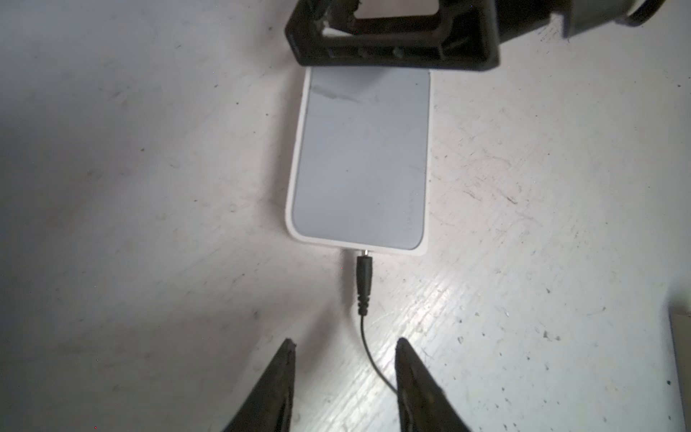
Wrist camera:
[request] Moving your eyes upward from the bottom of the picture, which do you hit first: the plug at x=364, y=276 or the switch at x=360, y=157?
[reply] the plug
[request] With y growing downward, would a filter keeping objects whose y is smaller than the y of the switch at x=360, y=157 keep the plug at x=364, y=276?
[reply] no
